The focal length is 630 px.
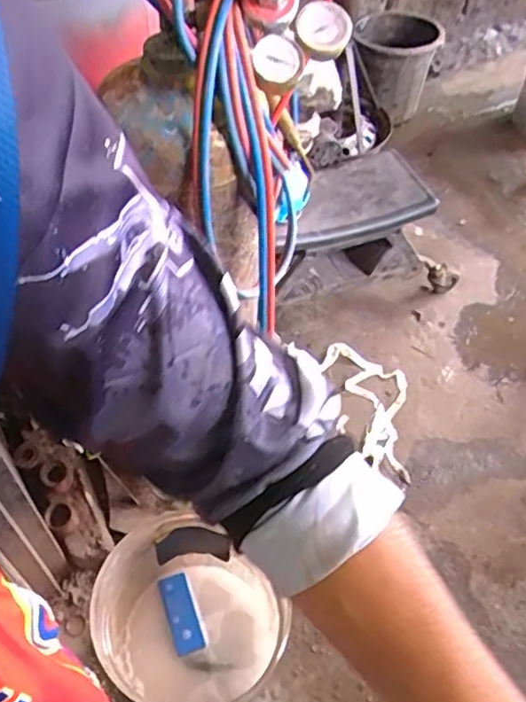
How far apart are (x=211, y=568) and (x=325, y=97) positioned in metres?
1.245

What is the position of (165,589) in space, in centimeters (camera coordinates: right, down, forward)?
(-18.9, 46.2, 119.8)

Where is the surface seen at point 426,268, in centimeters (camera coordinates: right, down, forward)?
(45.0, -22.8, 179.6)

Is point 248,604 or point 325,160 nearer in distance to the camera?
point 248,604

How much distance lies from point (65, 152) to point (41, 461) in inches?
48.32

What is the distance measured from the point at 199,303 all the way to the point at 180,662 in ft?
3.411

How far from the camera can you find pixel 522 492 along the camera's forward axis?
1.476m

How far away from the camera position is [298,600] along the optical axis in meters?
0.346

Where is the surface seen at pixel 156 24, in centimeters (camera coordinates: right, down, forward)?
(-13.4, -40.7, 80.1)

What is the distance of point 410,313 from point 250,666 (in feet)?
3.474

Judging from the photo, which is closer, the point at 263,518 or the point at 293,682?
the point at 263,518

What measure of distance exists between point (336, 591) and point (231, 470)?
88mm

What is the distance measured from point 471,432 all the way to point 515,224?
2.715ft

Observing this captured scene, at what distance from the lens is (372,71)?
2.207m

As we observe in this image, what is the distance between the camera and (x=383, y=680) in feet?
1.064

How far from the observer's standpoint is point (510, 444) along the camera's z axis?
159.5cm

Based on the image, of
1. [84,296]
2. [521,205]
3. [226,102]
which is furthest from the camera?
[521,205]

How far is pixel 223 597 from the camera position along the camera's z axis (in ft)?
3.946

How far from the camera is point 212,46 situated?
2.588ft

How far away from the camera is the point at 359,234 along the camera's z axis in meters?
1.583

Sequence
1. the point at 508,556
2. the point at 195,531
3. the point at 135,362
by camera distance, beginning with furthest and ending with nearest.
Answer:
the point at 508,556 → the point at 195,531 → the point at 135,362

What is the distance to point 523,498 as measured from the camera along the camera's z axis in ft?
4.816

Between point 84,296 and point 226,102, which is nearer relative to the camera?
point 84,296
